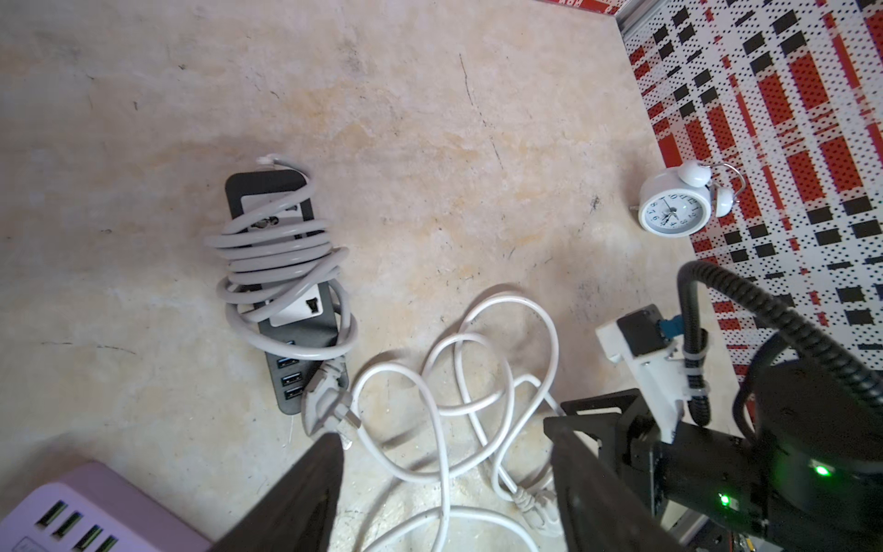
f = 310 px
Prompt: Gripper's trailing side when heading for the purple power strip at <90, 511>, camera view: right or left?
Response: right

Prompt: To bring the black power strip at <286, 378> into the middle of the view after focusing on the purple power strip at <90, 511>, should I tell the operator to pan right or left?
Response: right

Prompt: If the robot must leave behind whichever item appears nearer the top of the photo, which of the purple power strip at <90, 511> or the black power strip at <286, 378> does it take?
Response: the purple power strip

